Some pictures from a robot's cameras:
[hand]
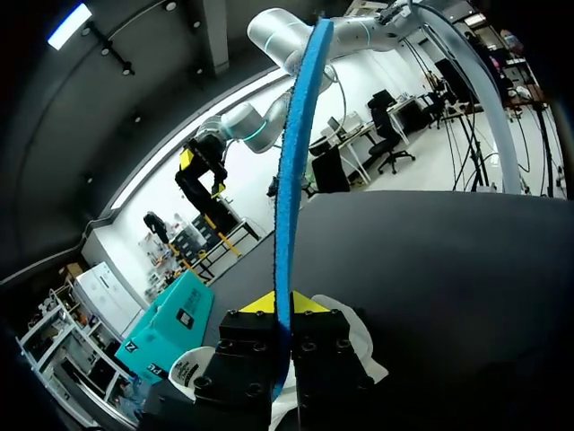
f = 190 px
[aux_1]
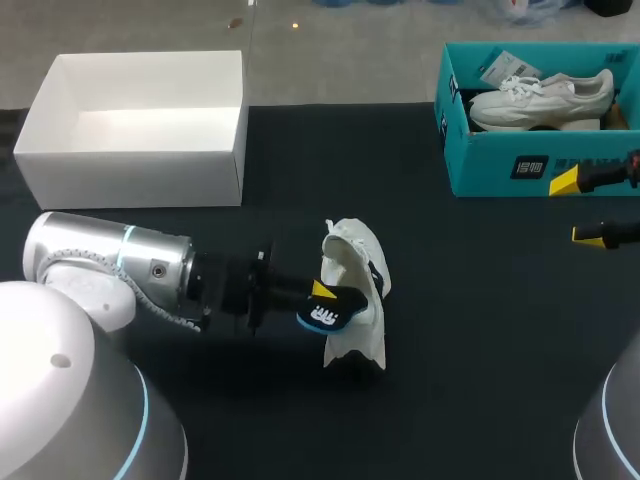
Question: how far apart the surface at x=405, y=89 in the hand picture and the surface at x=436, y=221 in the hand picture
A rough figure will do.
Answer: approx. 533 centimetres

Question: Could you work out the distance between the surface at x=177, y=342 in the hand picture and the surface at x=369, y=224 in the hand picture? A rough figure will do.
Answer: approx. 56 centimetres

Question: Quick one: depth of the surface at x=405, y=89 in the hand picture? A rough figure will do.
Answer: approx. 325 centimetres

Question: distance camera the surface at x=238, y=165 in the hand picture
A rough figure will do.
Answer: approx. 302 centimetres

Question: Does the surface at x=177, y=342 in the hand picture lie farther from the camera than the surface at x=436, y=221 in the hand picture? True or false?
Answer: true

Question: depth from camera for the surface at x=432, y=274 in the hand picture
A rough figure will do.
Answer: approx. 19 centimetres

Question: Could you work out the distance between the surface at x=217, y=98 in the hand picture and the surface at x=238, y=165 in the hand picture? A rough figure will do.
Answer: approx. 125 centimetres

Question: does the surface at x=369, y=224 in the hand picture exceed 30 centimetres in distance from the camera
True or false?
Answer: true

